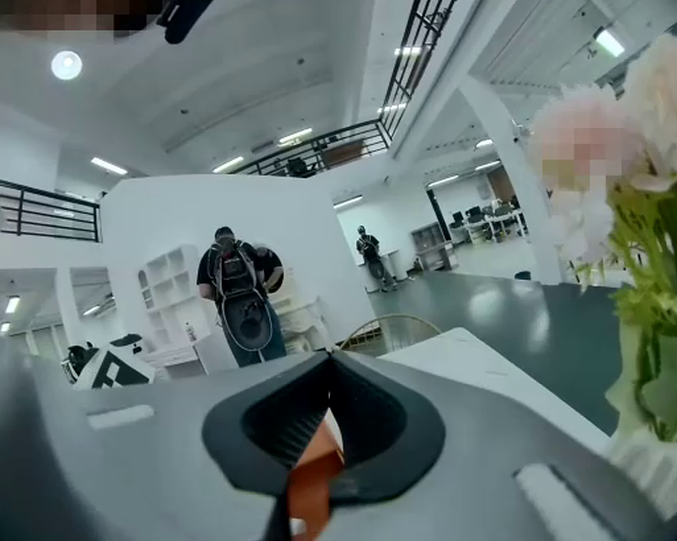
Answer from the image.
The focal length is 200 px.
Of the point at [351, 149] and the point at [160, 317], which has the smaller depth?
Answer:
point at [160, 317]
Estimate the camera's range to the point at [375, 218]. Give it in cm. Just the number.
Answer:
481
Which is closer to the camera if you compare the point at [225, 346] and the point at [488, 194]?
Answer:
point at [225, 346]
